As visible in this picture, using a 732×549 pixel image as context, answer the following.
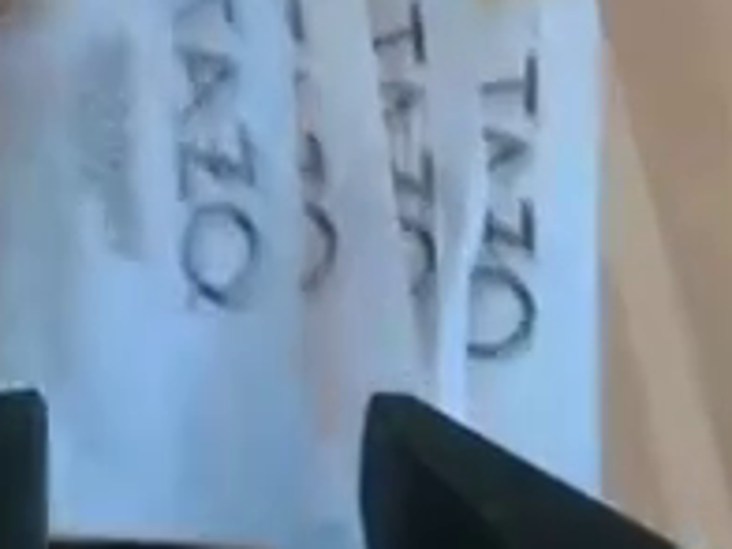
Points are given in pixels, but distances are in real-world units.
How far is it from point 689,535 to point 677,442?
15 mm

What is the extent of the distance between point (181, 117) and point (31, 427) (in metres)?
0.046

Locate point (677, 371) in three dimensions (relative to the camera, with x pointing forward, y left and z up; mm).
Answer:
(217, -50, -16)

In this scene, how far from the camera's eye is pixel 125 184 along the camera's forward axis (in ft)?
0.435

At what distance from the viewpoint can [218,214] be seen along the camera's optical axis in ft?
0.422

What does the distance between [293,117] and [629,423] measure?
0.105 m

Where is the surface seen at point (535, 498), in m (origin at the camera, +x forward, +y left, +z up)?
(0.089, -0.011, -0.016)

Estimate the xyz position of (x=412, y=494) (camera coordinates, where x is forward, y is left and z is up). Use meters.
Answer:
(0.095, -0.003, -0.017)

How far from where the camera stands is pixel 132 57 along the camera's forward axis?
0.439 feet

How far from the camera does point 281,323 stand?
126 millimetres

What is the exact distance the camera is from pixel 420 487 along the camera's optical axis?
93 millimetres

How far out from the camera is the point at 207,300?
128 mm

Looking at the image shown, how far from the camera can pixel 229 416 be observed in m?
0.126

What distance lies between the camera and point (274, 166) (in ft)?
0.420

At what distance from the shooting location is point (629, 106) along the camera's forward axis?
22.9 centimetres
